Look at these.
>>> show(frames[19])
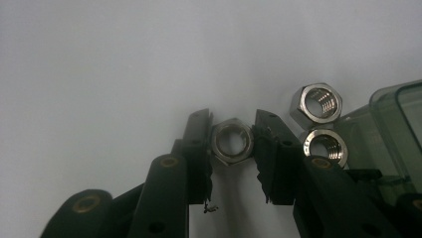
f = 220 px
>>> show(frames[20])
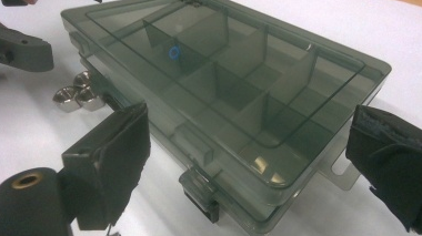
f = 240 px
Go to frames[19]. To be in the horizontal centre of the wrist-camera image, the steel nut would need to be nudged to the left.
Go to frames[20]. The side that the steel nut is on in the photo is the left.
